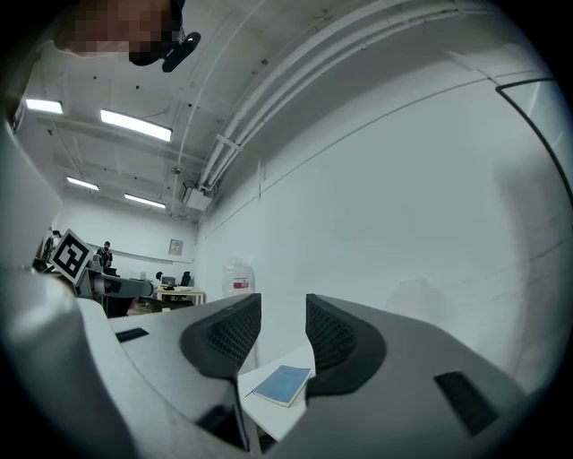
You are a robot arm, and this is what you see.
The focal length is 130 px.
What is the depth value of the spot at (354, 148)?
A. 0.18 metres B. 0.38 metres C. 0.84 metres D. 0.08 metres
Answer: C
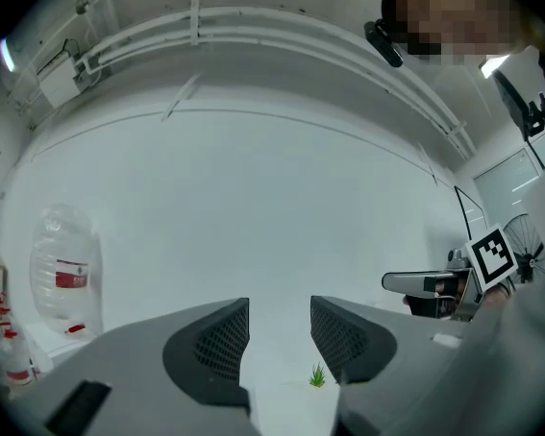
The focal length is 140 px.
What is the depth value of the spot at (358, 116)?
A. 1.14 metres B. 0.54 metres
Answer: A
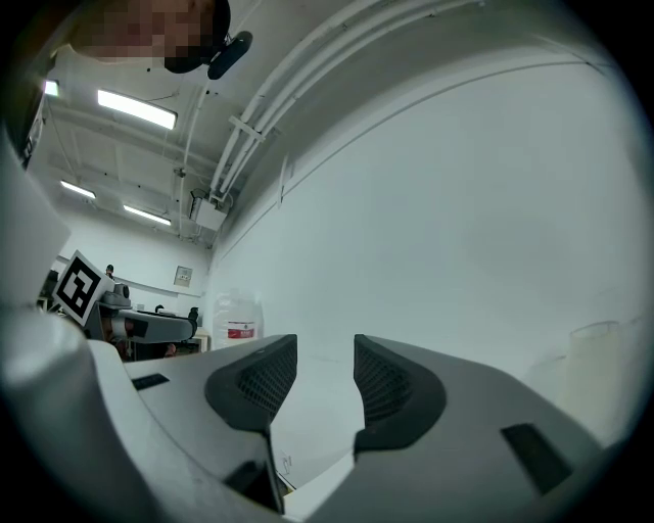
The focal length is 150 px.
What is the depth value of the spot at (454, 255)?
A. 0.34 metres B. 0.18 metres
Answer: A
